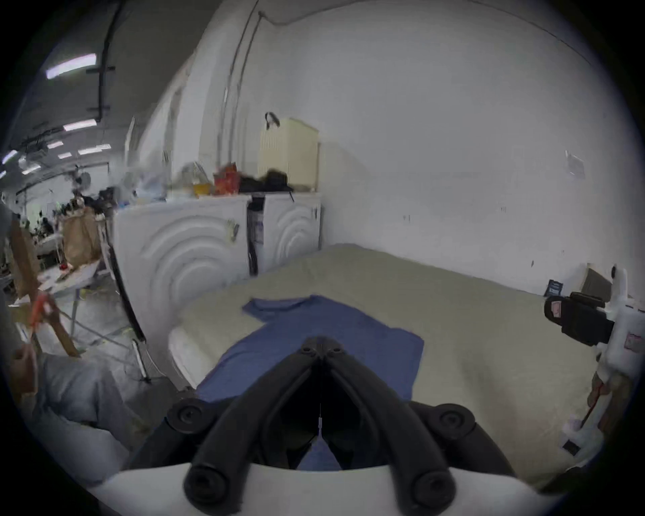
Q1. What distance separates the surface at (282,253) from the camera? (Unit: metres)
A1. 1.05

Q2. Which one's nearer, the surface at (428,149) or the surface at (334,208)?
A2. surface at (428,149)

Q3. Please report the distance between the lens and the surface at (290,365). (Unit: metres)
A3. 0.08

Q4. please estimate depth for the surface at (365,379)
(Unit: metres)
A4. 0.07

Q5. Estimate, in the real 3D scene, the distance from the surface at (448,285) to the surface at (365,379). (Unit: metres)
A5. 0.92

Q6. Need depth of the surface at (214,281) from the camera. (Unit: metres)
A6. 0.69

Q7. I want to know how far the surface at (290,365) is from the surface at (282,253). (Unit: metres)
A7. 1.00

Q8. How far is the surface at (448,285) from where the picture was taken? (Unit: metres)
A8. 0.78

